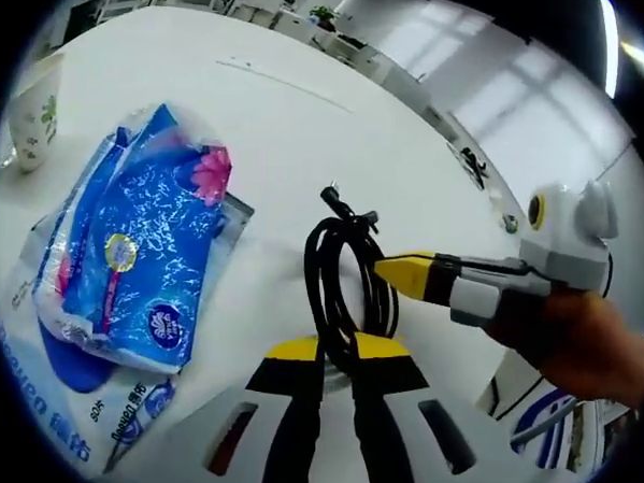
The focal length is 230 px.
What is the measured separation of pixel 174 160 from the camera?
113mm

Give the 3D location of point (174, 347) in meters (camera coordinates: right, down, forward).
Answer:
(-0.074, 0.053, 0.087)

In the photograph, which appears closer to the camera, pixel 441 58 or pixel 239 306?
pixel 239 306

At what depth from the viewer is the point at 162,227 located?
104 mm

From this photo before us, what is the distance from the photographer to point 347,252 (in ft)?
0.682

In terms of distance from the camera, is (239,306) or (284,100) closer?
(239,306)

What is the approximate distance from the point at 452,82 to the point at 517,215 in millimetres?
1854

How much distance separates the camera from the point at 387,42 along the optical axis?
2717 mm

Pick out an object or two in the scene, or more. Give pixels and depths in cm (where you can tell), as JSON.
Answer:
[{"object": "paper cup", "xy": [31, 118]}, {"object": "flat printed bag", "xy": [61, 387]}, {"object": "white table", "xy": [309, 108], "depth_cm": 32.3}, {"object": "blue tissue pack", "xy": [137, 258]}]

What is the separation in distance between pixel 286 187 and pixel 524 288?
0.204 m

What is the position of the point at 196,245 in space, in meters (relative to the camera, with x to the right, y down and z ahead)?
(-0.071, 0.003, 0.115)

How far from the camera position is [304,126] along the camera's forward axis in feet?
0.936

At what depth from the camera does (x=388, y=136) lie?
1.546 feet

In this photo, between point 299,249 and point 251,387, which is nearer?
point 251,387

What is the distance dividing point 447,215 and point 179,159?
479 millimetres

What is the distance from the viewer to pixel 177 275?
104 mm

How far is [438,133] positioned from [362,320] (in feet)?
4.522

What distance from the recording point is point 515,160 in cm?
154.5
